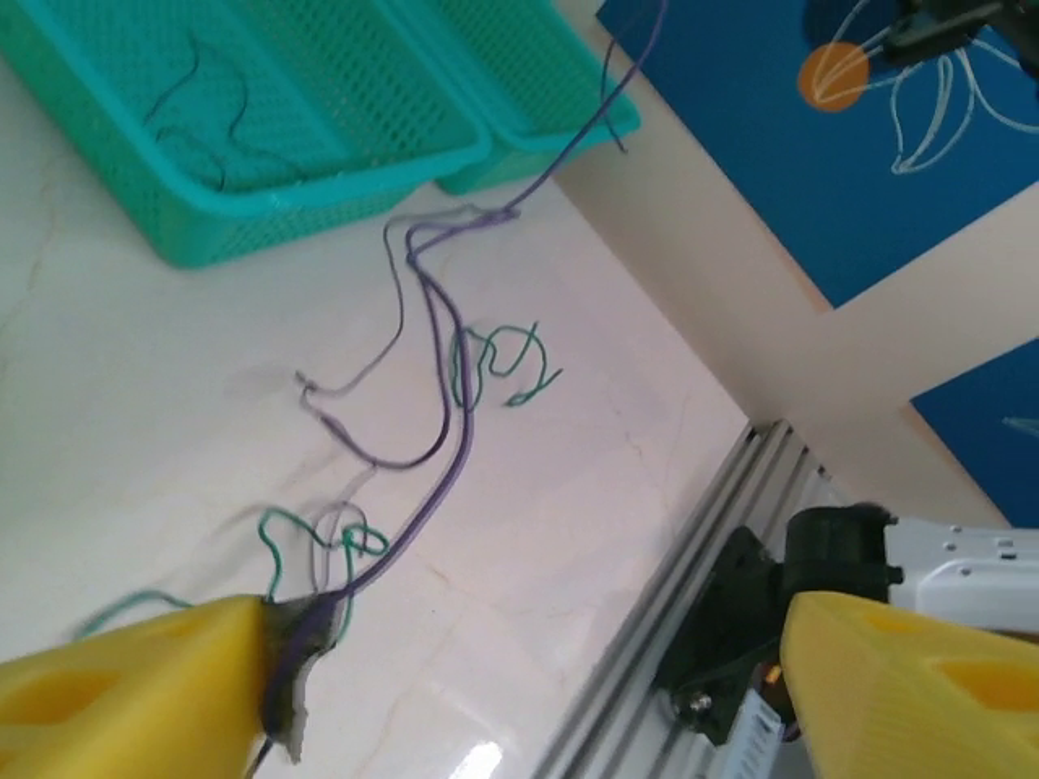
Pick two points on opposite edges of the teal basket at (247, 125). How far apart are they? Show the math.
True span: about 27.0 cm
Opposite edges: (67, 133), (487, 133)
Span in pixels = 487 - 67 = 420 px
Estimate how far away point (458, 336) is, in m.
0.51
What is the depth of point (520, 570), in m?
0.43
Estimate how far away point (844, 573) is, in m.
0.41
